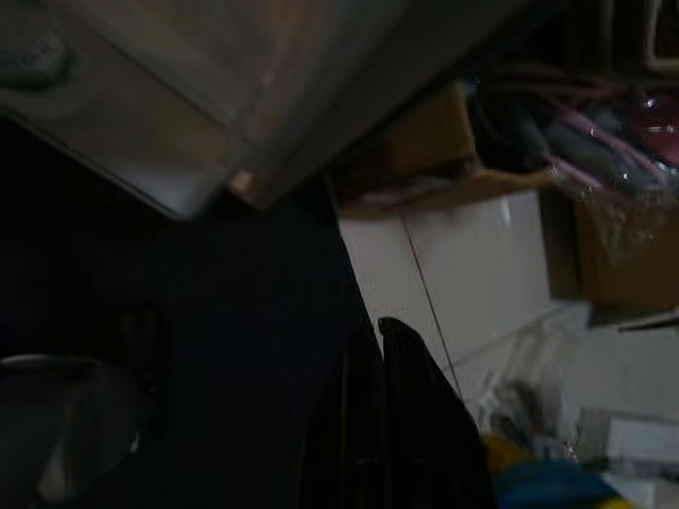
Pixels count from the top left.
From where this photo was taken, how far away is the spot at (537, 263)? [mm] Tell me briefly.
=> 817 mm, roughly.
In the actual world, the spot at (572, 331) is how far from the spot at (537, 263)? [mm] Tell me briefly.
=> Somewhere around 150 mm.
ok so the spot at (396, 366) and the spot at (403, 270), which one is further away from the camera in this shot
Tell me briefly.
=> It would be the spot at (403, 270).
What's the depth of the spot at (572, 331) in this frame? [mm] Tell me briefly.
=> 825 mm from the camera.
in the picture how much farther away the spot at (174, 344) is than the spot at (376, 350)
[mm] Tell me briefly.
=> Depth difference is 520 mm.
